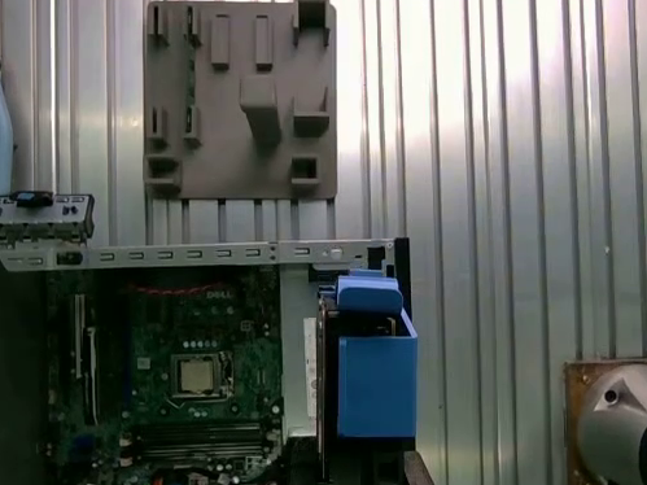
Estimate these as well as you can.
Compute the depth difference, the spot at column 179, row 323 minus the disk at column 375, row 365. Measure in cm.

approx. 41.1 cm

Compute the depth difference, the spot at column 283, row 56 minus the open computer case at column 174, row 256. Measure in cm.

approx. 17.9 cm

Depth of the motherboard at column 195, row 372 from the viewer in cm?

approx. 53.1 cm

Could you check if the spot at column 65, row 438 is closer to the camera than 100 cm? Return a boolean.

true

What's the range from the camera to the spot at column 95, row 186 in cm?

approx. 55.8 cm

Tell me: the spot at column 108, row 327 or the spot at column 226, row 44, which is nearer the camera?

the spot at column 108, row 327

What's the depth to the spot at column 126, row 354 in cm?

approx. 52.9 cm

